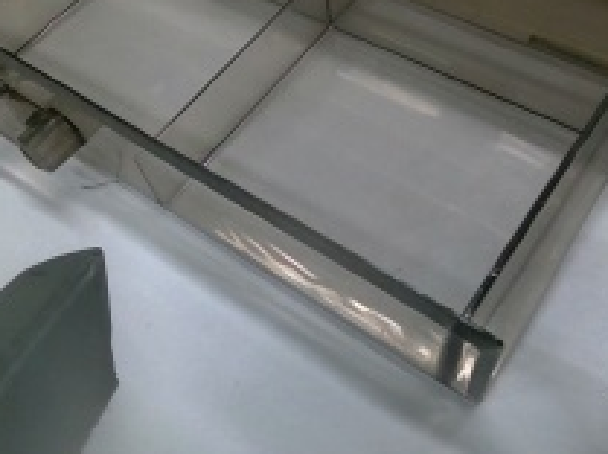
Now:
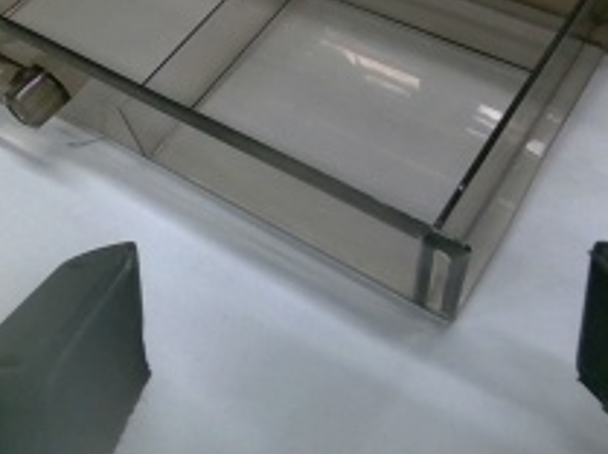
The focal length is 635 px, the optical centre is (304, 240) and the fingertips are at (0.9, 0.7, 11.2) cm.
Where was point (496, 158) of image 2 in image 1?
[532, 236]
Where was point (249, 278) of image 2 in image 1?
[262, 340]
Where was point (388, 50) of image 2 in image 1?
[418, 99]
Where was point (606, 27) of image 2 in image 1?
out of view
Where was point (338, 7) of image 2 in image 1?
[368, 49]
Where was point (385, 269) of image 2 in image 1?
[407, 342]
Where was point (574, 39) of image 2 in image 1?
out of view
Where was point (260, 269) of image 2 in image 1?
[274, 331]
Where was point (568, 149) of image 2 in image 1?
out of view
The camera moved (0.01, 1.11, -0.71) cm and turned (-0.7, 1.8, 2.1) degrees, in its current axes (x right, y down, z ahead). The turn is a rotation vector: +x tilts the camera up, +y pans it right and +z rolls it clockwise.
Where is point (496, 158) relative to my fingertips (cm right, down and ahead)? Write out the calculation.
In image 1: (532, 236)
Lens distortion: small
With the camera's turn undone = (532, 236) rotated by (0.7, -1.8, -2.1) degrees = (509, 220)
Shift in y = 220 - 158 = 62 px
Pixels from centre = 220 - 240 = -20 px
Depth = (focal length · move down - pixels from centre · move ahead) / shift = (635 · 1.11 - (-20) · (-0.71)) / 62 = (704.85 - 14.2) / 62 = 690.65 / 62 = 11.1 cm
Right of the camera = (x - centre x) · depth / focal length = (496 - 304) · 11.1 / 635 = 3.4 cm
Down from the camera = (y - centre y) · depth / focal length = (158 - 240) · 11.1 / 635 = -1.4 cm
Offset = (right, down, depth) - fingertips = (3.4, -1.4, 11.1) - (0.9, 0.7, 11.2) = (2.5, -2.1, -0.1) cm
Between the fingers? no
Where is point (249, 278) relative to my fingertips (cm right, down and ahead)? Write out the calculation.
In image 1: (262, 340)
Lens distortion: small
With the camera's turn undone = (262, 340) rotated by (0.7, -1.8, -2.1) degrees = (246, 334)
Shift in y = 334 - 278 = 56 px
Pixels from centre = 334 - 240 = 94 px
Depth = (focal length · move down - pixels from centre · move ahead) / shift = (635 · 1.11 - 94 · (-0.71)) / 56 = (704.85 - (-66.74)) / 56 = 771.59 / 56 = 13.8 cm
Right of the camera = (x - centre x) · depth / focal length = (249 - 304) · 13.8 / 635 = -1.2 cm
Down from the camera = (y - centre y) · depth / focal length = (278 - 240) · 13.8 / 635 = 0.8 cm
Offset = (right, down, depth) - fingertips = (-1.2, 0.8, 13.8) - (0.9, 0.7, 11.2) = (-2.1, 0.1, 2.6) cm
Between the fingers? no
